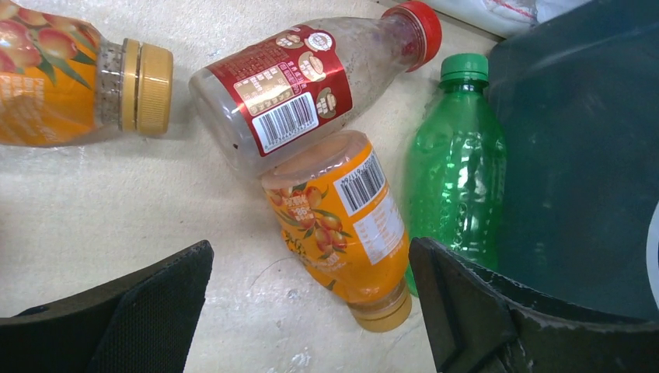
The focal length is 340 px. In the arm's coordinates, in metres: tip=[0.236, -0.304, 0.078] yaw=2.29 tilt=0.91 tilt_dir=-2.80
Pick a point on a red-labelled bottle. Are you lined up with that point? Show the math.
Red-labelled bottle: at (303, 93)
Going straight down, the gripper lands at: (302, 236)
Error right in the picture ≈ -0.004 m
Error up in the picture ≈ 0.067 m
Picture right, in the arm's axes = (cos(yaw), sin(yaw)) = (cos(2.29), sin(2.29)) = (-0.659, 0.752)
Picture up, in the arm's axes = (-sin(yaw), cos(yaw)) = (-0.752, -0.659)
Move = error right × picture right + error up × picture up = -0.004 × (-0.659, 0.752) + 0.067 × (-0.752, -0.659) = (-0.048, -0.047) m
New position = tip + move = (0.236, -0.304) + (-0.048, -0.047) = (0.188, -0.351) m
Distance to move = √((-0.048)² + (-0.047)²) = 0.067 m
Lined up (within 0.02 m)? 0.067 ≥ 0.02, so no
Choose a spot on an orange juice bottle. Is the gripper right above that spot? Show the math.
Orange juice bottle: at (342, 225)
Going straight down, the gripper lands at: (302, 236)
Error right in the picture ≈ 0.014 m
Error up in the picture ≈ 0.007 m
Picture right, in the arm's axes = (cos(yaw), sin(yaw)) = (cos(2.29), sin(2.29)) = (-0.659, 0.752)
Picture up, in the arm's axes = (-sin(yaw), cos(yaw)) = (-0.752, -0.659)
Move = error right × picture right + error up × picture up = 0.014 × (-0.659, 0.752) + 0.007 × (-0.752, -0.659) = (-0.014, 0.006) m
New position = tip + move = (0.236, -0.304) + (-0.014, 0.006) = (0.222, -0.298) m
Distance to move = √((-0.014)² + 0.006²) = 0.015 m
Lined up (within 0.02 m)? 0.015 < 0.02, so yes
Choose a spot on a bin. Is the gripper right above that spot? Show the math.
Bin: at (574, 155)
Going straight down, the gripper lands at: (302, 236)
Error right in the picture ≈ 0.147 m
Error up in the picture ≈ 0.043 m
Picture right, in the arm's axes = (cos(yaw), sin(yaw)) = (cos(2.29), sin(2.29)) = (-0.659, 0.752)
Picture up, in the arm's axes = (-sin(yaw), cos(yaw)) = (-0.752, -0.659)
Move = error right × picture right + error up × picture up = 0.147 × (-0.659, 0.752) + 0.043 × (-0.752, -0.659) = (-0.129, 0.082) m
New position = tip + move = (0.236, -0.304) + (-0.129, 0.082) = (0.107, -0.222) m
Distance to move = √((-0.129)² + 0.082²) = 0.153 m
Lined up (within 0.02 m)? 0.153 ≥ 0.02, so no
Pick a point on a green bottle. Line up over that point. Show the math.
Green bottle: at (458, 179)
Going straight down, the gripper lands at: (302, 236)
Error right in the picture ≈ 0.101 m
Error up in the picture ≈ 0.029 m
Picture right, in the arm's axes = (cos(yaw), sin(yaw)) = (cos(2.29), sin(2.29)) = (-0.659, 0.752)
Picture up, in the arm's axes = (-sin(yaw), cos(yaw)) = (-0.752, -0.659)
Move = error right × picture right + error up × picture up = 0.101 × (-0.659, 0.752) + 0.029 × (-0.752, -0.659) = (-0.088, 0.057) m
New position = tip + move = (0.236, -0.304) + (-0.088, 0.057) = (0.148, -0.247) m
Distance to move = √((-0.088)² + 0.057²) = 0.105 m
Lined up before the move (within 0.02 m)? 0.105 ≥ 0.02, so no
